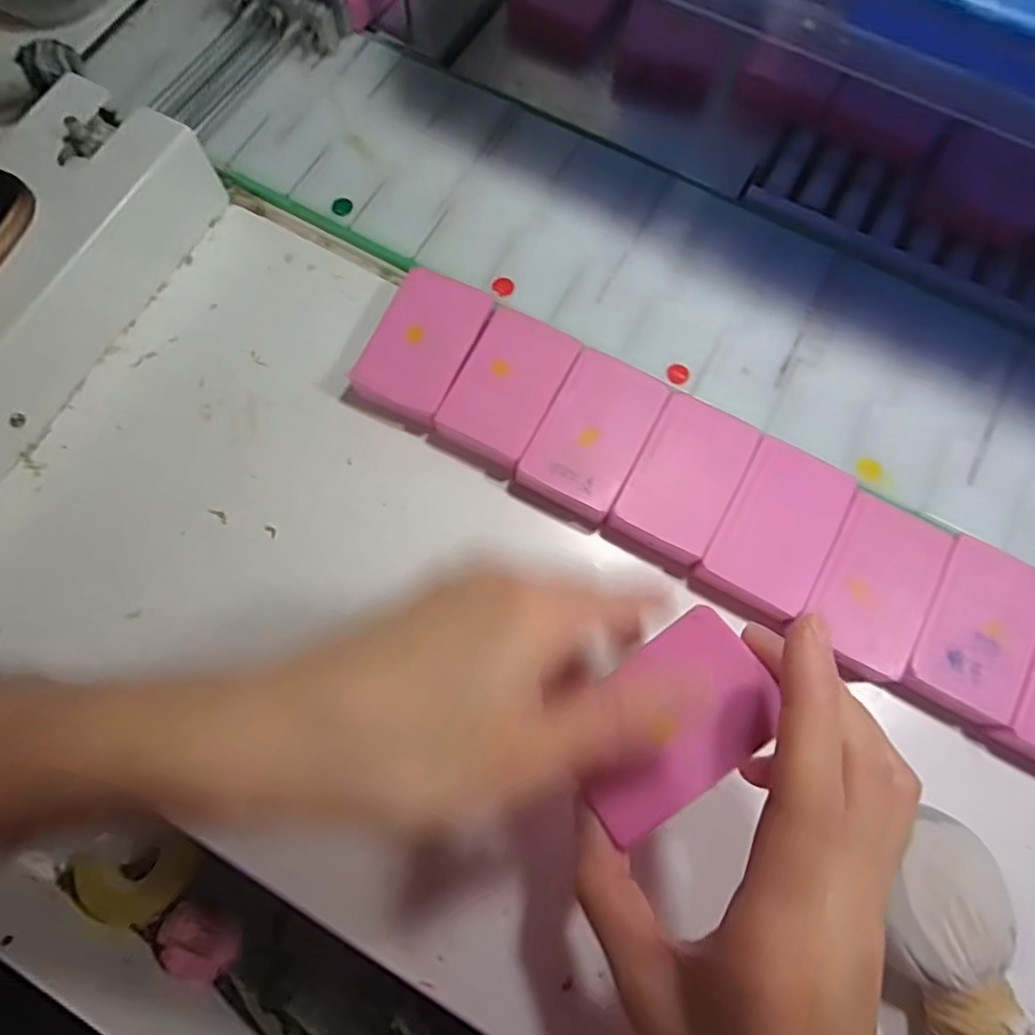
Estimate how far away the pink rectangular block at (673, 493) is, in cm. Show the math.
Opposite edges: (720, 411), (647, 552)
Real span ≈ 7.1 cm
Apparent span = √((720 − 647)² + (552 − 411)²) = 159 px
Focal length ≈ 620 px
Depth = focal length × real span ÷ apparent span = 620 × 7.1 ÷ 159 = 27.7 cm
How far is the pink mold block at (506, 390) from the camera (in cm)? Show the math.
Opposite edges: (541, 322), (467, 454)
Real span ≈ 7.0 cm
Apparent span = √((541 − 467)² + (454 − 322)²) = 151 px
Depth = focal length × real span ÷ apparent span = 620 × 7.0 ÷ 151 = 28.7 cm
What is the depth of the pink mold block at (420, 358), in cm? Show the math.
Opposite edges: (453, 279), (382, 411)
Real span ≈ 7.1 cm
Apparent span = √((453 − 382)² + (411 − 279)²) = 150 px
Depth = focal length × real span ÷ apparent span = 620 × 7.1 ÷ 150 = 29.3 cm
